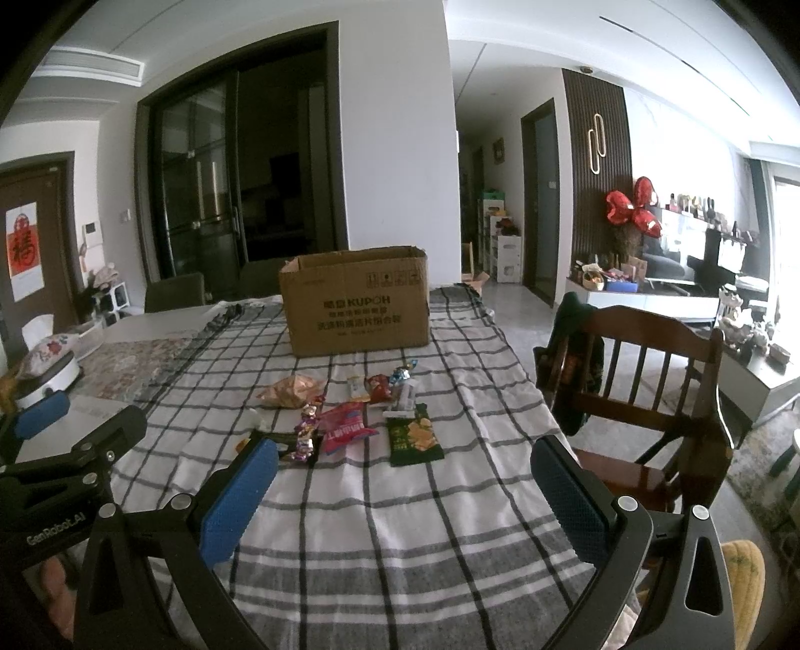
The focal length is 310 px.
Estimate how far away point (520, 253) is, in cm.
342.7
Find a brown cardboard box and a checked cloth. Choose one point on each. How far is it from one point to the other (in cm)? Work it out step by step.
Brown cardboard box: pixel (345, 301), depth ≈ 46.2 cm
Checked cloth: pixel (356, 551), depth ≈ 19.5 cm
Offset across the image ≈ 23.0 cm
Depth offset = 46.2 − 19.5 = 26.7 cm
Distance = √(offset across the image² + depth offset²) = √(23.0² + 26.7²) = 35.2 cm
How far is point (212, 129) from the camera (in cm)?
130.1
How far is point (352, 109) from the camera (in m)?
1.23
